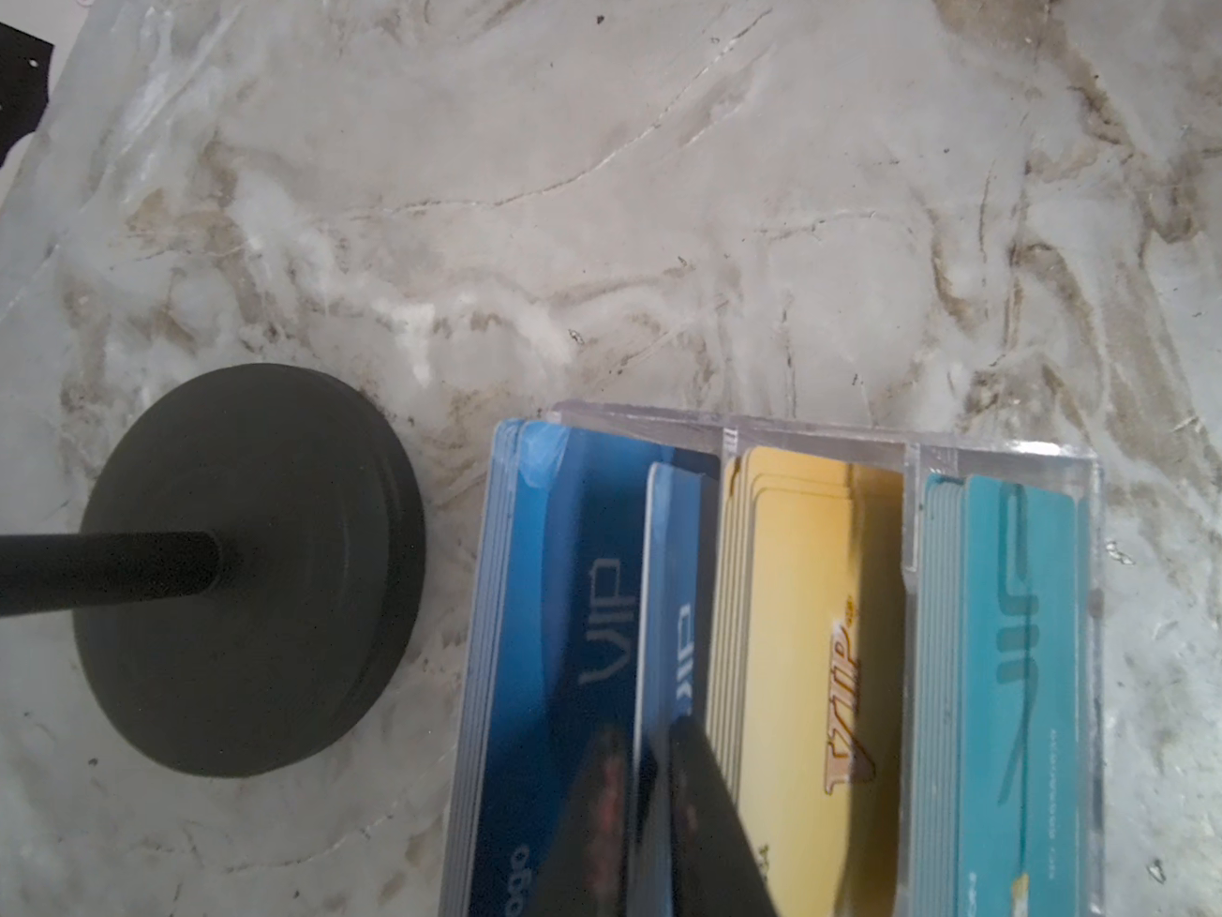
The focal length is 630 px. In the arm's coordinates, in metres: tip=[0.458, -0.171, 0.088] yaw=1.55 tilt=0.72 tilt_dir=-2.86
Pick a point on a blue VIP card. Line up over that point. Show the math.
Blue VIP card: pixel (677, 578)
Going straight down, the gripper lands at: (711, 672)
Gap right in the picture ≈ 0.003 m
Gap up in the picture ≈ 0.025 m
Picture right, in the arm's axes = (cos(yaw), sin(yaw)) = (cos(1.55), sin(1.55)) = (0.021, 1.000)
Picture up, in the arm's axes = (-sin(yaw), cos(yaw)) = (-1.000, 0.021)
Move = gap right · picture right + gap up · picture up = 0.003 · (0.021, 1.000) + 0.025 · (-1.000, 0.021) = (-0.025, 0.004) m
New position = tip + move = (0.458, -0.171) + (-0.025, 0.004) = (0.433, -0.167) m
Distance to move = √((-0.025)² + 0.004²) = 0.025 m
Lined up before moving (within 0.02 m)? 0.025 ≥ 0.02, so no
